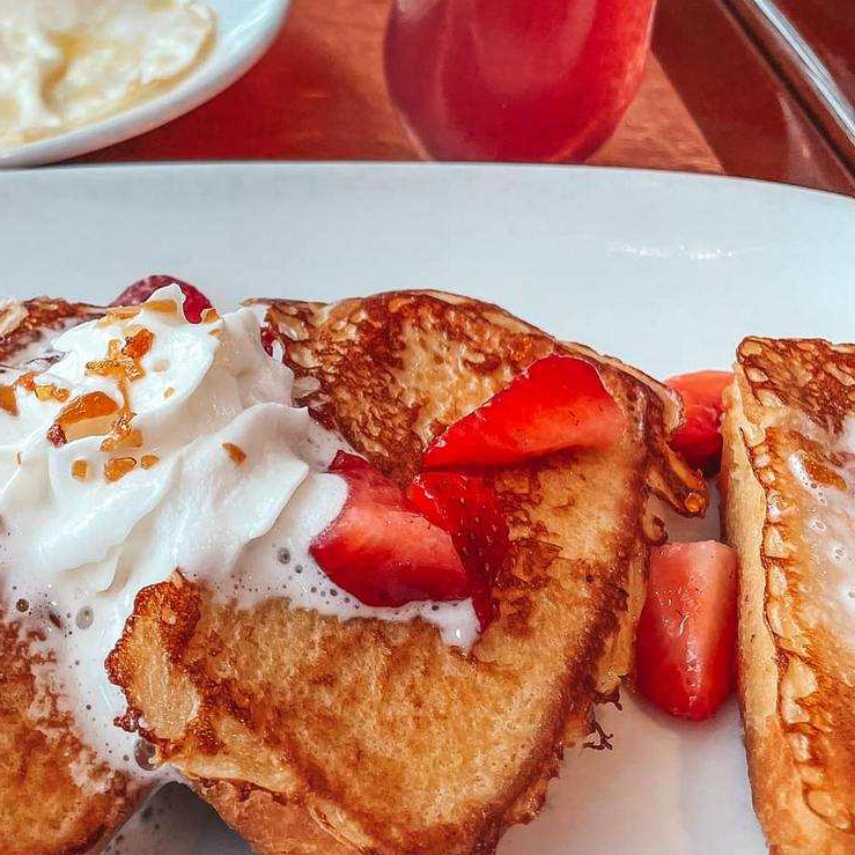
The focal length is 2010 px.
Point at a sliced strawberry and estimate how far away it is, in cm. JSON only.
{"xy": [533, 418], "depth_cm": 36.0}
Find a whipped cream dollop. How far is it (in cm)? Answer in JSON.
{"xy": [148, 485], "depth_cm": 33.1}
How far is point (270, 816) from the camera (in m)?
0.312
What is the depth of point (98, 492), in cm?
33.3
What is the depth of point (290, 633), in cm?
33.6
